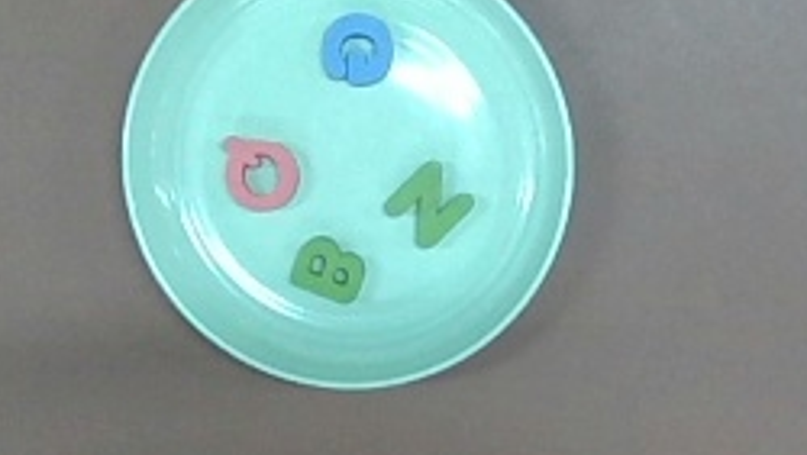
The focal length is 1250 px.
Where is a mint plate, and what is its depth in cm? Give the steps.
Location: (185, 59)
Endpoints: (121, 161), (576, 161)
Apparent size = 576 - 121 = 455 px
Actual size ~ 20.0 cm
Depth = focal length * actual size / apparent size = 1250 * 20.0 / 455 = 54.9 cm
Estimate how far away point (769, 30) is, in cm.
56.0
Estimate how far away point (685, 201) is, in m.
0.574
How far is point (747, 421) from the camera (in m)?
0.589
